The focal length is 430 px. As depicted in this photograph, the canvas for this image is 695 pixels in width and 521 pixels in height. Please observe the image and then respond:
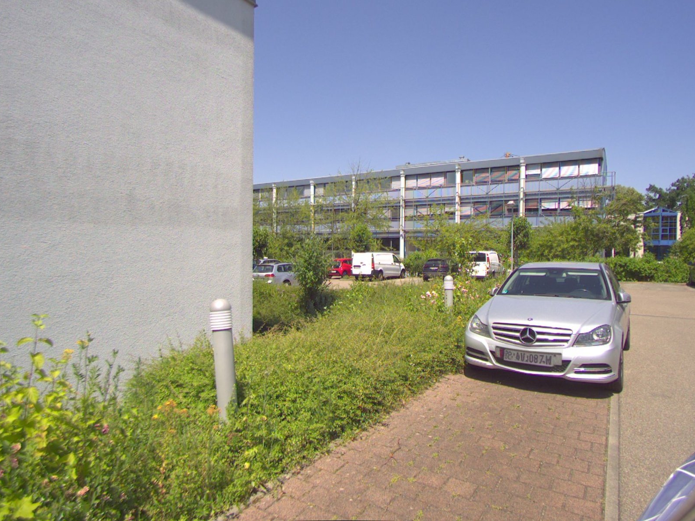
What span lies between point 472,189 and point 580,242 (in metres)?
14.4

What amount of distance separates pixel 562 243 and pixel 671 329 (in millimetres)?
20212

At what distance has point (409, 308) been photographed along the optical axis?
8023 mm

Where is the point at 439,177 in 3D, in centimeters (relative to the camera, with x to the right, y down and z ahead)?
(934, -805, 4362)

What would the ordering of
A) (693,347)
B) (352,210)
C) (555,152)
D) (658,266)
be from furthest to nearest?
(352,210) → (555,152) → (658,266) → (693,347)

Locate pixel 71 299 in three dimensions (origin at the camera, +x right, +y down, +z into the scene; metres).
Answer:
(-3.86, 0.53, 6.00)

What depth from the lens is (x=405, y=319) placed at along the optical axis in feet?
23.0

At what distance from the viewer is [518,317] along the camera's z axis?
5058 mm

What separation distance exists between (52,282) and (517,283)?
7.00 meters

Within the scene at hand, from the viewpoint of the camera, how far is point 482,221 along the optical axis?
34808 millimetres

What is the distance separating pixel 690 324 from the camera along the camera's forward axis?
969cm

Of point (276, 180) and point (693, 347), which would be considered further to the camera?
point (276, 180)

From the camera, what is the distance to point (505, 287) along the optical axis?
6.51 meters

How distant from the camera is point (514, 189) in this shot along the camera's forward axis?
3893cm

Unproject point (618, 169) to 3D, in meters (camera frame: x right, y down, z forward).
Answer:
(21.89, -7.04, 34.86)

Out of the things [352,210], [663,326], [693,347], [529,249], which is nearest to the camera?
[693,347]

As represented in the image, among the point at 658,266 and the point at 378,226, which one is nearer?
the point at 658,266

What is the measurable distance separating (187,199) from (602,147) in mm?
37826

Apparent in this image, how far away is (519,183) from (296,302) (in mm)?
30547

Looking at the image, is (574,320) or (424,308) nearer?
(574,320)

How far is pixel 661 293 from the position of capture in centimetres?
1770

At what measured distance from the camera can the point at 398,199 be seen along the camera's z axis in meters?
45.8

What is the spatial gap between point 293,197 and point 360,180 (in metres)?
9.95
